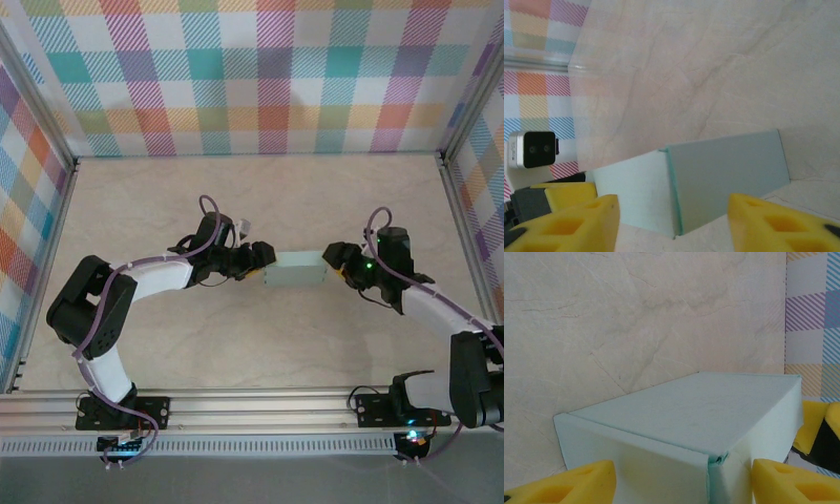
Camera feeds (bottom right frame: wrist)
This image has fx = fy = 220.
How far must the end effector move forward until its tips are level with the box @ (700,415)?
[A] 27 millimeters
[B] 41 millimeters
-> [A] 27 millimeters
